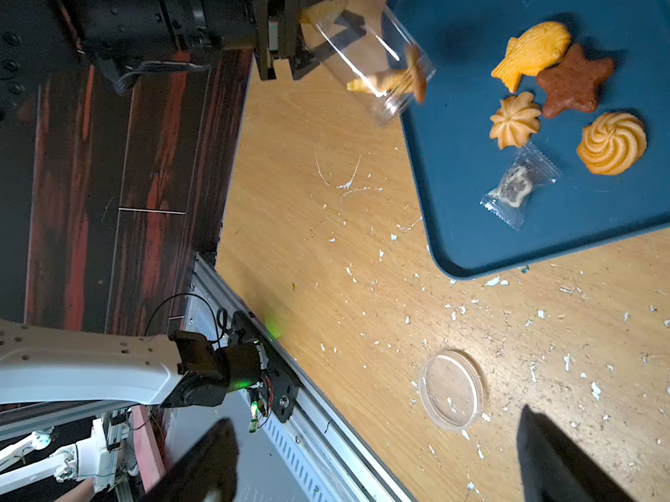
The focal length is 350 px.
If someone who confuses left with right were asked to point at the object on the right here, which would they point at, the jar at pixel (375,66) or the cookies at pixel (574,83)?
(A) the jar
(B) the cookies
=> (A) the jar
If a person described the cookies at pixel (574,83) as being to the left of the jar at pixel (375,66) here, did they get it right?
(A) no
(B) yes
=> (A) no
